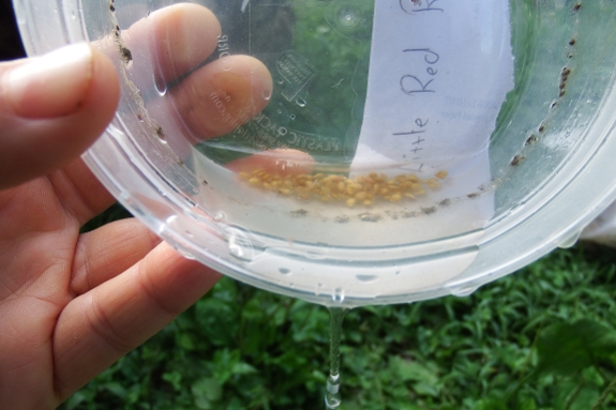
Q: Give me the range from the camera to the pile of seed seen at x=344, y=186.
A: about 0.208 m
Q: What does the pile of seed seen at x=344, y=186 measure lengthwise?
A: about 0.052 m
